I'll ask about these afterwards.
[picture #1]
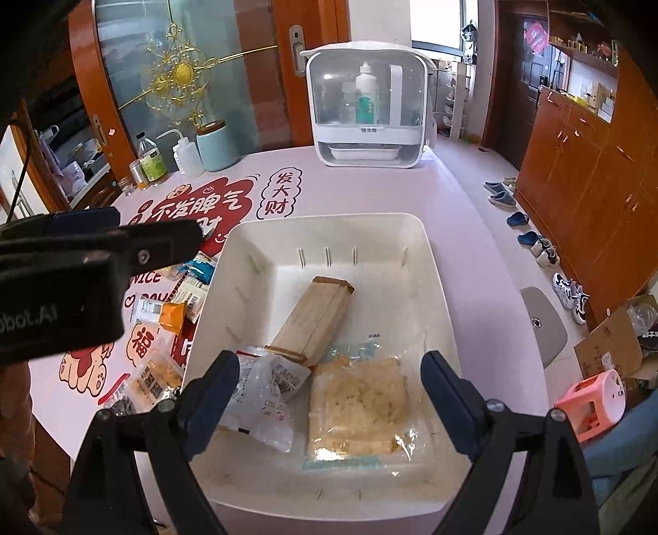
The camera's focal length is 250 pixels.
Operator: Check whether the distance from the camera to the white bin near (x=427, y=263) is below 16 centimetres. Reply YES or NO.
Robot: NO
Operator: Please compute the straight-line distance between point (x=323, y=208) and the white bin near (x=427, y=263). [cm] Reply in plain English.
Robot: approx 25.5 centimetres
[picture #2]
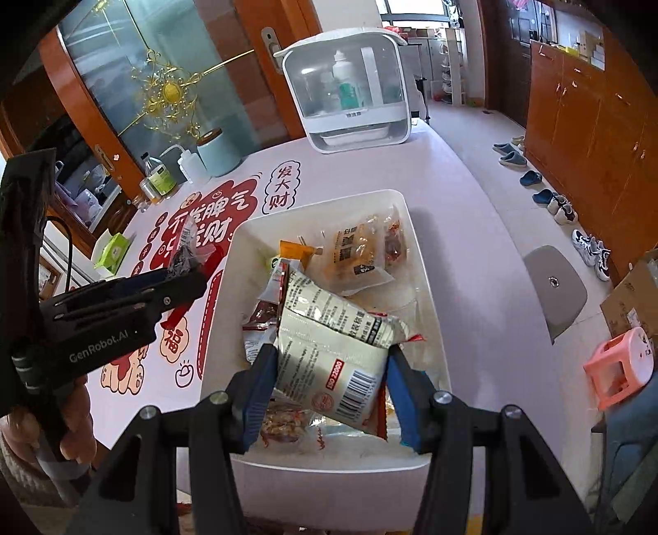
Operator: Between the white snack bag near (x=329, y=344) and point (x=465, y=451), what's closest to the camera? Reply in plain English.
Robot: Point (x=465, y=451), I think.
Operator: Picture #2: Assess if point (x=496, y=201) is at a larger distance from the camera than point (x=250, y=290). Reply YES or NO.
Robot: YES
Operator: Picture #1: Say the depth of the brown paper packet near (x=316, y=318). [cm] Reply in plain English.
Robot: The camera is 28.5 centimetres from the brown paper packet near (x=316, y=318).
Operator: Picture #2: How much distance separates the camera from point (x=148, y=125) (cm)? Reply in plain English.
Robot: About 57.0 centimetres.
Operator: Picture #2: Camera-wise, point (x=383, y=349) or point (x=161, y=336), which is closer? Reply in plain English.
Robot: Point (x=383, y=349) is closer.
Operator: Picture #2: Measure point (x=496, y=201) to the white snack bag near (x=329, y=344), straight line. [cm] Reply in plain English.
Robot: I'd say 161.6 centimetres.
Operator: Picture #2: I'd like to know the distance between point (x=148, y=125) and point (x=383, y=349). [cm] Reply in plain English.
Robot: Approximately 99.1 centimetres.
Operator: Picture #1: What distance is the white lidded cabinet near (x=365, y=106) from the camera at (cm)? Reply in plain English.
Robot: I'd estimate 44.1 centimetres.
